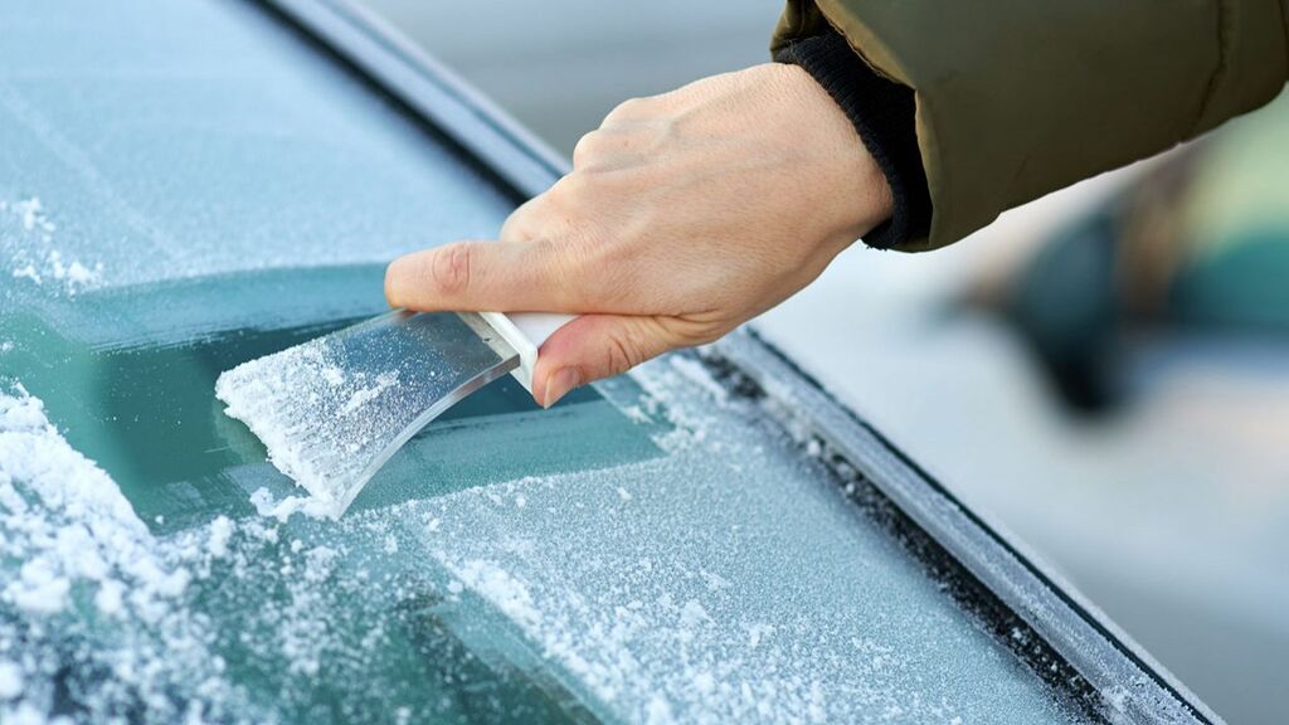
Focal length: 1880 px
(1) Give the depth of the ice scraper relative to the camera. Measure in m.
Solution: 0.647
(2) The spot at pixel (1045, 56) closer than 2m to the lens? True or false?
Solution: True.
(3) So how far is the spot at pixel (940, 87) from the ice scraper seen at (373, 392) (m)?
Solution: 0.225
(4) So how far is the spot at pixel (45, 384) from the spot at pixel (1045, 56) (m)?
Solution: 0.365
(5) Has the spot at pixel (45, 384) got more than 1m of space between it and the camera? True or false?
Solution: False.
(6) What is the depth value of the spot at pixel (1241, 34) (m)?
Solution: 0.706
